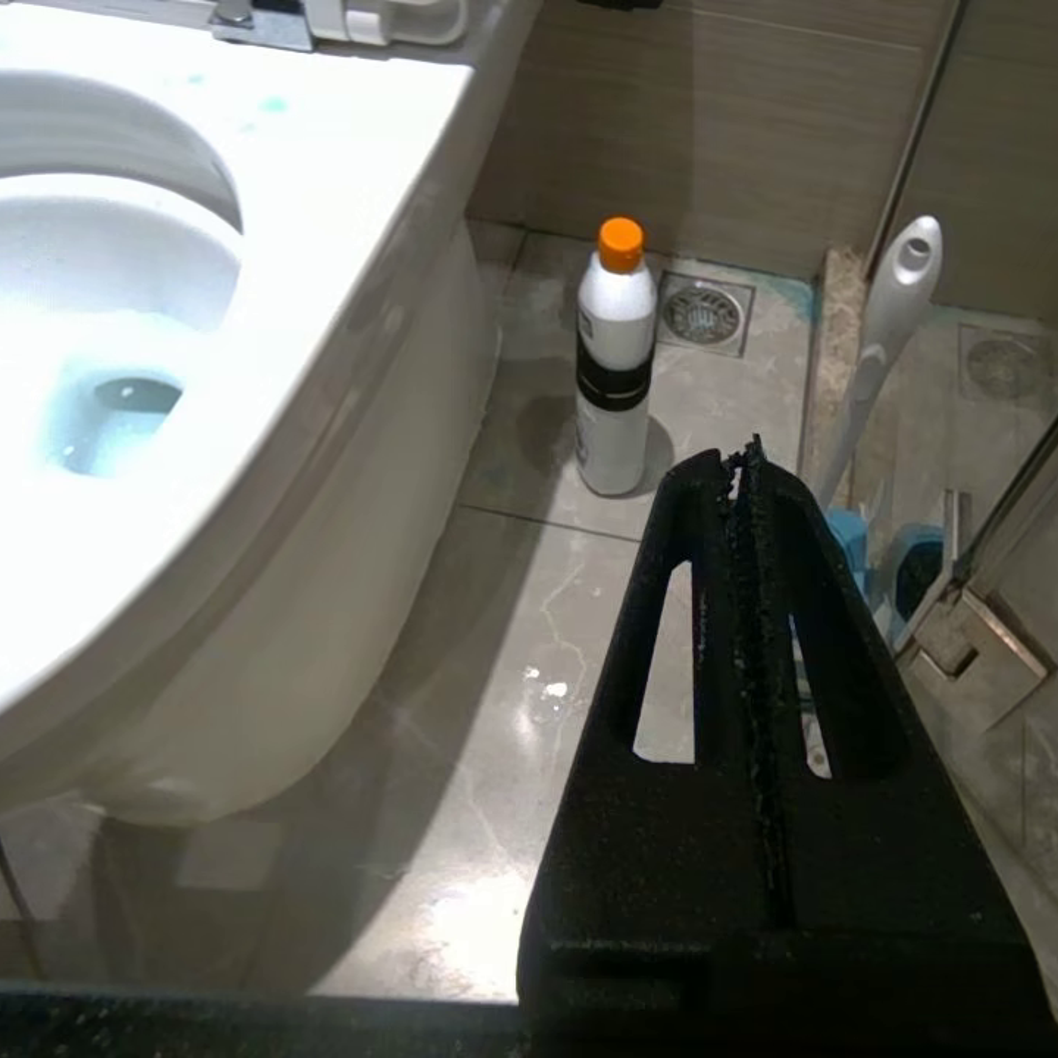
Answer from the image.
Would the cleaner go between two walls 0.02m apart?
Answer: No.
